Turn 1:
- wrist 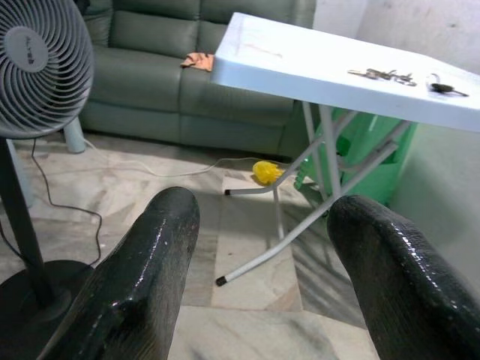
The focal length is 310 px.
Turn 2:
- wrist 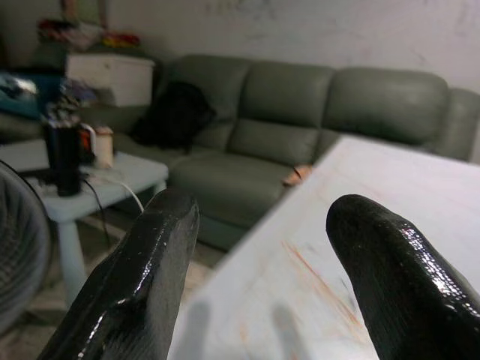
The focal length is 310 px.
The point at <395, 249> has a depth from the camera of 6.9 centimetres.
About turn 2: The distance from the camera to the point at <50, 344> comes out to 5.3 centimetres.
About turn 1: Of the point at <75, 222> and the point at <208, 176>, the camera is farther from the point at <208, 176>.
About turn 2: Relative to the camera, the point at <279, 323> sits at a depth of 23.8 centimetres.
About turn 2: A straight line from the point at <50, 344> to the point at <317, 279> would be 26.8 centimetres long.
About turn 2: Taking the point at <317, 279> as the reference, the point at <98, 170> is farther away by 81.0 centimetres.
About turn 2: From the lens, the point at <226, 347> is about 21.3 centimetres away.
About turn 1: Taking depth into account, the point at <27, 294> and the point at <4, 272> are 14.0 centimetres apart.
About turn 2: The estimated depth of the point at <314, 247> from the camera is 33.8 centimetres.
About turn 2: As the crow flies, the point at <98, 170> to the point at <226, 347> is 103.3 centimetres.
